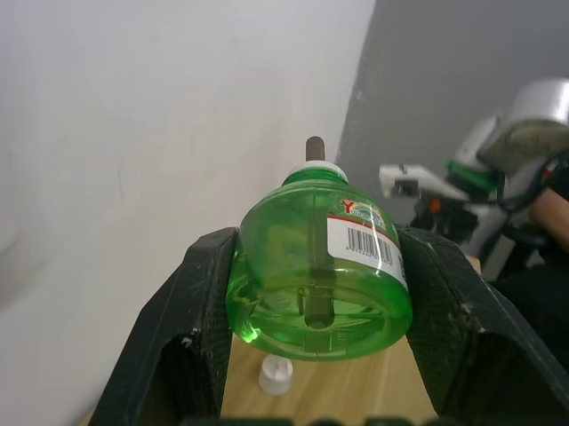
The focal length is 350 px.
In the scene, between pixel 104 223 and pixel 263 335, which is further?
pixel 104 223

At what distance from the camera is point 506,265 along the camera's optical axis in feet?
3.093

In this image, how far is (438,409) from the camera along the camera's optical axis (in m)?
0.069

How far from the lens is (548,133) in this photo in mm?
278

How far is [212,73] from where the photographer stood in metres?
0.281

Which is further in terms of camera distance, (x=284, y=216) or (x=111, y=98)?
(x=111, y=98)

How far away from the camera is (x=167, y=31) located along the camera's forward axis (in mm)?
225

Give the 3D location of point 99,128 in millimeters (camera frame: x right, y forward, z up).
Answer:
(-107, 199, 48)

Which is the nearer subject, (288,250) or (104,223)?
(288,250)

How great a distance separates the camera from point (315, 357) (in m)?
0.094

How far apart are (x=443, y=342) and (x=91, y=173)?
204 mm

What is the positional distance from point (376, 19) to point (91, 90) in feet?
1.979

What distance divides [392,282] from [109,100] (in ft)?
0.641

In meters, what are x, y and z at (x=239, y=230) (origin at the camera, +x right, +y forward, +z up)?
(-0.012, 0.091, -0.005)

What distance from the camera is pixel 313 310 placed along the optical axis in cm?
7.7

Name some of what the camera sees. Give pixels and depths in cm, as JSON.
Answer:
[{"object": "bottle", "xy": [318, 276], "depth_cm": 6.8}]

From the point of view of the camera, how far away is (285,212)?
0.263 feet

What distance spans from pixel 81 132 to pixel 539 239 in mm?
973
